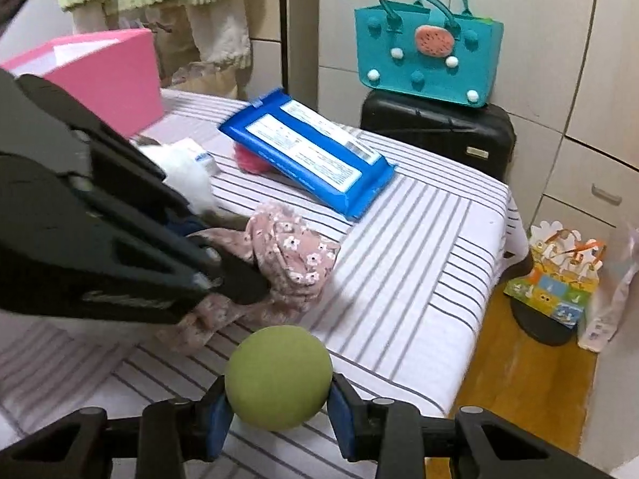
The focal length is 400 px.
Query: Which is nearer to the camera, would you say: the green ball or the pink box?
Result: the green ball
Query: the depth at the teal bag?
Result: around 0.700 m
Query: Planning a pinch grasp: is the green ball narrower than the 0.02 m finger gap? True or false?
Result: false
